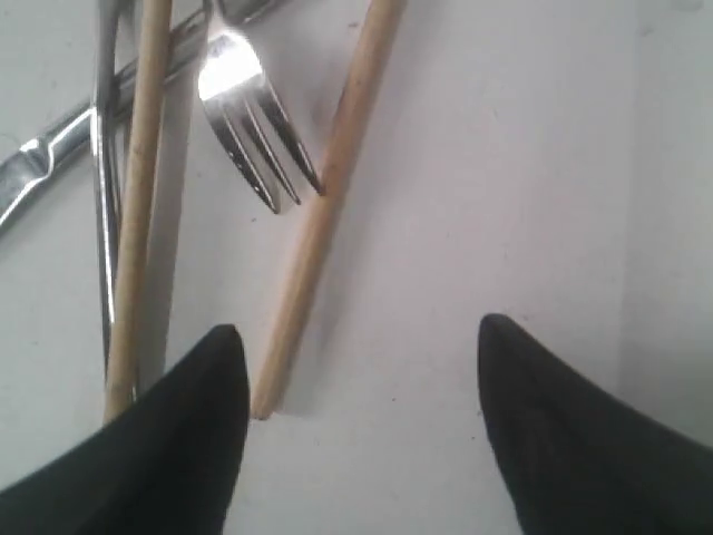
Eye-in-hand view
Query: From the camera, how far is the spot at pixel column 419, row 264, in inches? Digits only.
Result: 6.7
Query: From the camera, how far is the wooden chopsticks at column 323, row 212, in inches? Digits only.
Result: 6.5
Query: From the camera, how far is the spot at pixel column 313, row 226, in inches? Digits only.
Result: 6.5
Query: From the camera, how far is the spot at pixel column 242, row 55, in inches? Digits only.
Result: 6.3
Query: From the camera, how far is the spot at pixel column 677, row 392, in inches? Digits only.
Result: 6.7
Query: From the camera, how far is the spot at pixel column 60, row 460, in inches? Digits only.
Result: 2.9
